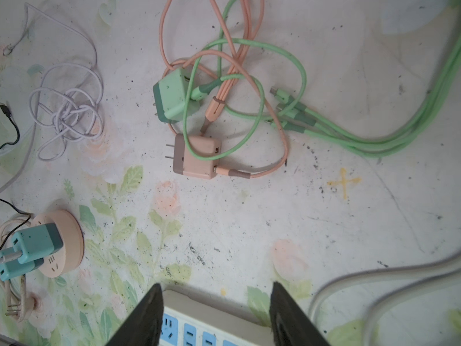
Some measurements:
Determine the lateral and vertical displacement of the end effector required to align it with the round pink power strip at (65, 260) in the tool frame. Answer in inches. 9.4 inches to the left; 5.9 inches down
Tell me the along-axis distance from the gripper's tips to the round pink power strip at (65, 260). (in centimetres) 15.4 centimetres
